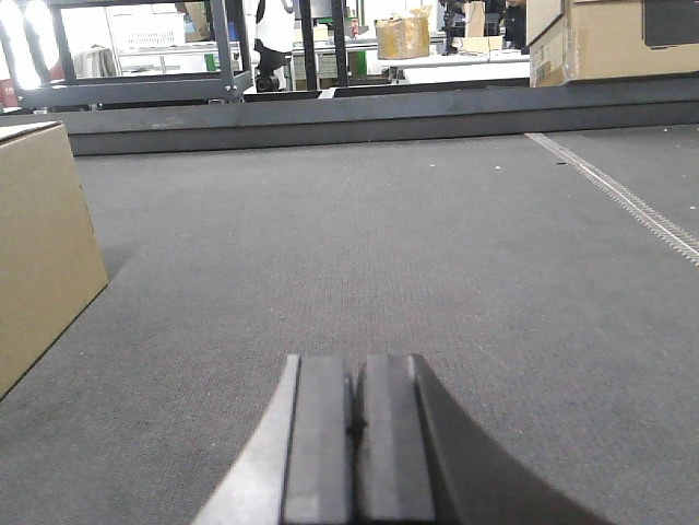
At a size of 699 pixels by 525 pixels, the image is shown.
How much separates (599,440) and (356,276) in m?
0.245

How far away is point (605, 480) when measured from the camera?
271mm

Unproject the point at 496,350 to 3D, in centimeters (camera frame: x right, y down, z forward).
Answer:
(10.2, 7.3, 37.3)

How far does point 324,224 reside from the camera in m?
0.614

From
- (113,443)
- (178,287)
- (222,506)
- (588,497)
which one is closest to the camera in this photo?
(222,506)

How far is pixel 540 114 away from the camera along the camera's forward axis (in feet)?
3.061

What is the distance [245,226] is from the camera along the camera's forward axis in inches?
24.71

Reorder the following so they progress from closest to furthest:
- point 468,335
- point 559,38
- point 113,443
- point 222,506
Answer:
point 222,506, point 113,443, point 468,335, point 559,38

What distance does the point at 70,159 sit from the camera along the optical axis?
18.00 inches

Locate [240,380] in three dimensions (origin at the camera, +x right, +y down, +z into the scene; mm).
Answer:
(-72, 90, 361)

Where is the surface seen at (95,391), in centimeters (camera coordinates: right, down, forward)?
(-16.9, 9.8, 36.4)

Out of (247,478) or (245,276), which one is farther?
(245,276)

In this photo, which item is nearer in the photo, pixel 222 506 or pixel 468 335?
pixel 222 506

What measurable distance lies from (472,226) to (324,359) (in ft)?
1.595

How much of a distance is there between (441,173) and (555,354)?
1.393 feet

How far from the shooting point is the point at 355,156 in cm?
87.1

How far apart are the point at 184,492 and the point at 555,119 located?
86.0 cm

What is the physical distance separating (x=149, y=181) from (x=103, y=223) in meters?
0.182

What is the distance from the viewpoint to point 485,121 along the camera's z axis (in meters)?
0.941

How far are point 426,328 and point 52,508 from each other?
0.253m

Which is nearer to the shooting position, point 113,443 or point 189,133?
point 113,443

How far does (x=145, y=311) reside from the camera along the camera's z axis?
1.510ft

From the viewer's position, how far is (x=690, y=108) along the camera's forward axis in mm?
924
